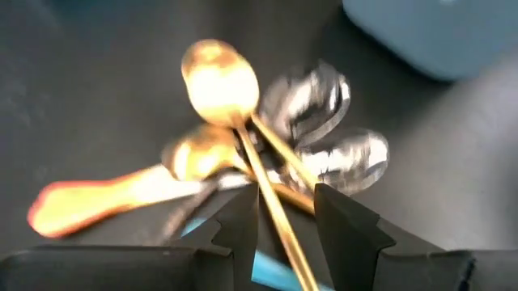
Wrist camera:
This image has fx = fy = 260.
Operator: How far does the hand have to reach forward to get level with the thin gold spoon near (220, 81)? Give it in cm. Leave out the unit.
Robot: 5.1
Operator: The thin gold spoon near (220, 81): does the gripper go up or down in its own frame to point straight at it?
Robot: up
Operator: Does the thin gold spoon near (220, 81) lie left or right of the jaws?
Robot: left
